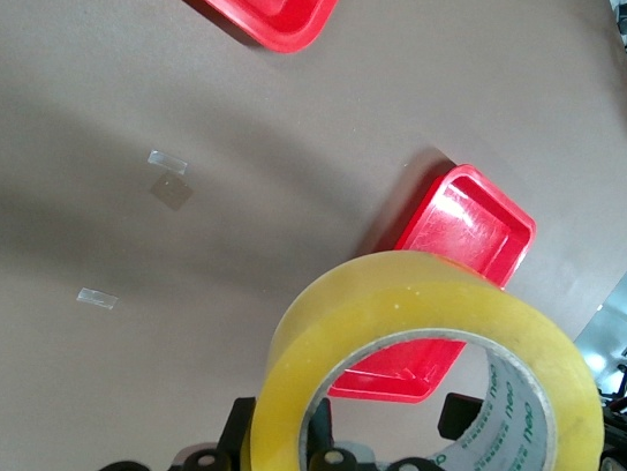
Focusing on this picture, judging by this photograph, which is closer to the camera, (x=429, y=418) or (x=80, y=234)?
(x=80, y=234)

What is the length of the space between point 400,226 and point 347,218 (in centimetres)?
8.8

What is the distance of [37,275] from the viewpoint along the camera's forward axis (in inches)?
13.59

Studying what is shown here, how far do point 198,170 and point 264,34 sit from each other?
0.396ft

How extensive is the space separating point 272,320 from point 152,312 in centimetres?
13.7

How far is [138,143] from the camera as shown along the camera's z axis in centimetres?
34.6

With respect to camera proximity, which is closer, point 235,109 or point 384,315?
point 384,315

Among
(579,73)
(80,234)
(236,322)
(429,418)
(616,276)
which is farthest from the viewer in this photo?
(616,276)

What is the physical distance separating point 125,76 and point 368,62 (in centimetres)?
21.9

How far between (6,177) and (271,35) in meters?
0.215

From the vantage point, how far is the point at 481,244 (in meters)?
0.655

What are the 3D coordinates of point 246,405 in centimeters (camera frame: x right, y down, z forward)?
(-2.3, 5.9, 15.1)

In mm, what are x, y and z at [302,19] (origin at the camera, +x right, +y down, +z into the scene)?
(-9, -169, 355)

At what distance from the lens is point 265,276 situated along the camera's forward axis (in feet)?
1.541

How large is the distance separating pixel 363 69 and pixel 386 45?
33mm

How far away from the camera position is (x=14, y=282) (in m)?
0.338

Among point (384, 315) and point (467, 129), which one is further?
point (467, 129)

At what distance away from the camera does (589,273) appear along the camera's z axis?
3.062ft

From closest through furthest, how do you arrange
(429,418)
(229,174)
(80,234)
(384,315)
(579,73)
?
1. (384,315)
2. (80,234)
3. (229,174)
4. (579,73)
5. (429,418)

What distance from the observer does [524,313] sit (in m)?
0.128

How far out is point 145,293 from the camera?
15.85 inches

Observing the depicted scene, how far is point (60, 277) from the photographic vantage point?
35.6cm

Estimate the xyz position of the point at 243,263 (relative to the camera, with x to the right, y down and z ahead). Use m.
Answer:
(-0.070, 0.029, 0.447)
